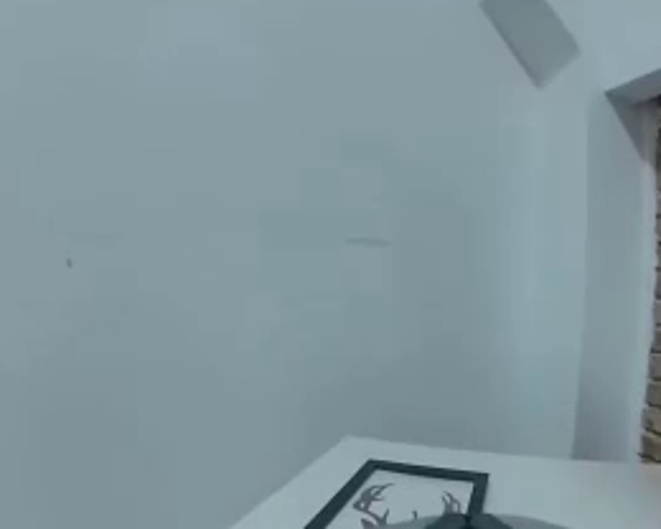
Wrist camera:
- quick q: pixel <418, 120> under 93cm from the cam?
a: Yes
b: No
- a
- distance camera pixel <603, 103>
a: 87.5cm
b: 62.4cm
- b
- From the camera's point of view, is pixel <123, 349> more than 100cm away?
a: Yes
b: No
- b
- Is pixel <270, 1> more than 100cm from where the picture was taken?
a: Yes
b: No
- b
